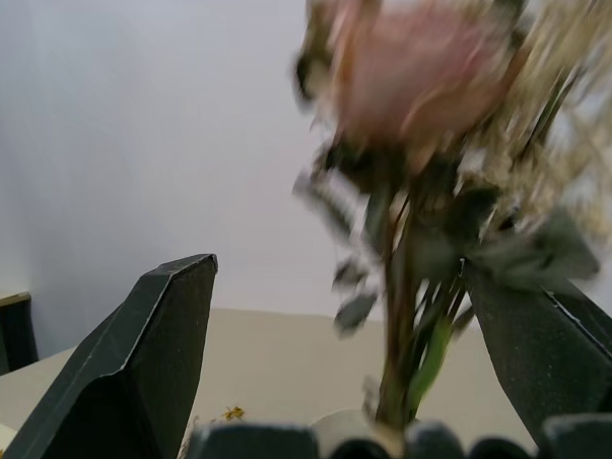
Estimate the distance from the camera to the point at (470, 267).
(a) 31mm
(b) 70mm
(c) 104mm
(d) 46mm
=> c
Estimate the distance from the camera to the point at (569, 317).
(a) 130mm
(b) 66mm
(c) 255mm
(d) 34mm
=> b
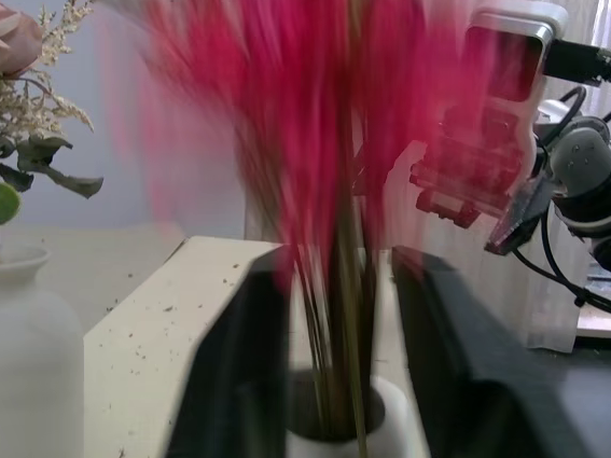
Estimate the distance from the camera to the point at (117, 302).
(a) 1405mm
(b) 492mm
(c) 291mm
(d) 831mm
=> b
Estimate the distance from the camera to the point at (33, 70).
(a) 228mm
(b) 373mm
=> a
